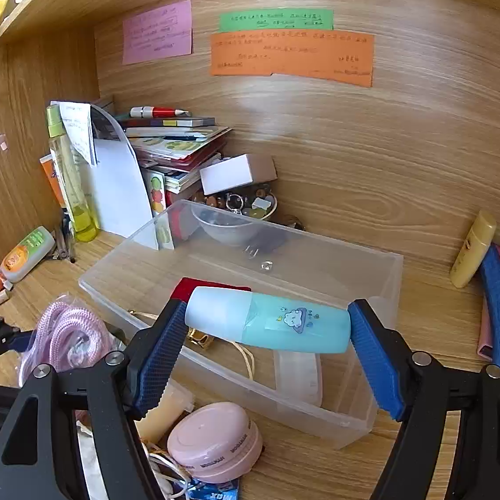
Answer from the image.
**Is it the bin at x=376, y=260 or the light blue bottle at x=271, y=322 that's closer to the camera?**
The light blue bottle, it seems.

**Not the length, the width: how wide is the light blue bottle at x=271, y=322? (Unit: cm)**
2.3cm or so.

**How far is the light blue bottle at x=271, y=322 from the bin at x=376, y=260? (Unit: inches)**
Roughly 6.6in.

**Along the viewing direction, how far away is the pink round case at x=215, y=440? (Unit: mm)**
Around 123mm.

